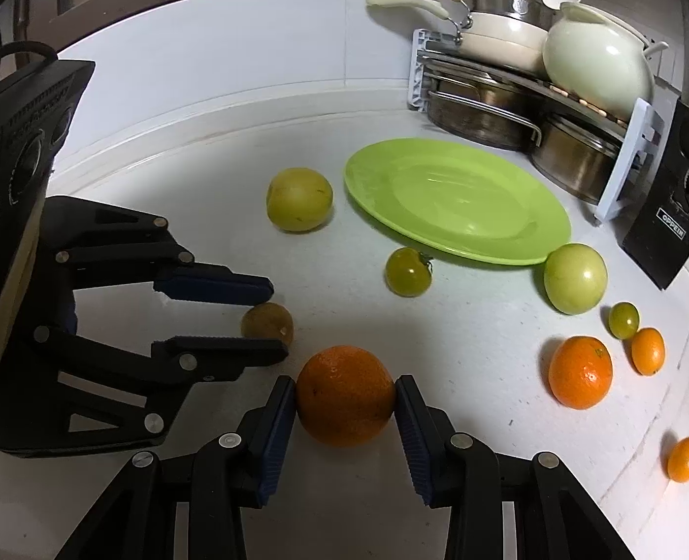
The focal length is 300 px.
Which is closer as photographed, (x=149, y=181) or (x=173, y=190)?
(x=173, y=190)

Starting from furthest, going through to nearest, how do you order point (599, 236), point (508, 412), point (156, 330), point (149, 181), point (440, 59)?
point (440, 59) > point (149, 181) > point (599, 236) > point (156, 330) > point (508, 412)

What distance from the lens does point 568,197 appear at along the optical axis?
308mm

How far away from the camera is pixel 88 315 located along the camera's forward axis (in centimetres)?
16.9

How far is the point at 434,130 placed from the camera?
0.425m

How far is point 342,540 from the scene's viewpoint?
0.091 meters

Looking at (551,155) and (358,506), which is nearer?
(358,506)

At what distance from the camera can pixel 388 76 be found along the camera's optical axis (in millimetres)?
463

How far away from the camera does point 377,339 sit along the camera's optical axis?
0.163 metres

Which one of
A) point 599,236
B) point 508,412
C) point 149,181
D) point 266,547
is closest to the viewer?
point 266,547

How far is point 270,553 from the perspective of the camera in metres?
0.085

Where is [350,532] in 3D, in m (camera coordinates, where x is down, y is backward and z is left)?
(0.104, -0.094, -0.002)

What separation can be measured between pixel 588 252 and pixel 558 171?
0.243 metres

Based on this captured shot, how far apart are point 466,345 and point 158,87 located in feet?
1.660

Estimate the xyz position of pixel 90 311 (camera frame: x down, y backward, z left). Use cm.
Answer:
(1.9, -17.1, 19.4)

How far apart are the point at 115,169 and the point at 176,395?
460mm

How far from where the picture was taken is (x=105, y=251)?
0.102 m

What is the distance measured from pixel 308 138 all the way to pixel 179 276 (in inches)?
12.61

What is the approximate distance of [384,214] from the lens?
0.214 m

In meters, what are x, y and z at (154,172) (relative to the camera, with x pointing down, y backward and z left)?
(-0.150, -0.333, 0.254)

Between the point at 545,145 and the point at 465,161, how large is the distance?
0.476 ft

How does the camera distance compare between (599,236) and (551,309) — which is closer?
(551,309)

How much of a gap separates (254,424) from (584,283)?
0.197 m
